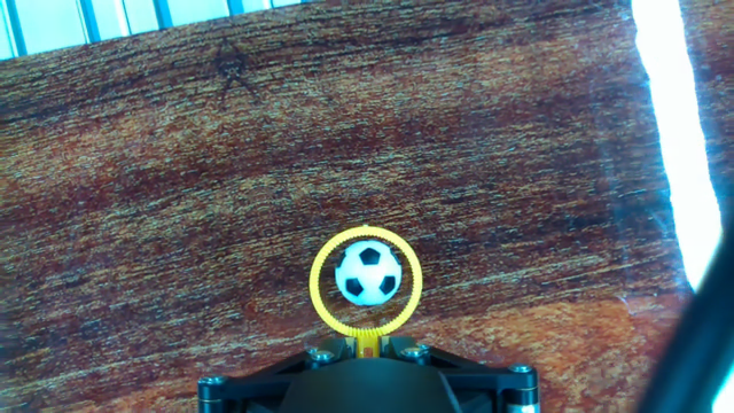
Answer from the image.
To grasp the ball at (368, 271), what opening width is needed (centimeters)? 3.4 centimeters.
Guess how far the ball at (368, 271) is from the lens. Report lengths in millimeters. 257 millimeters.
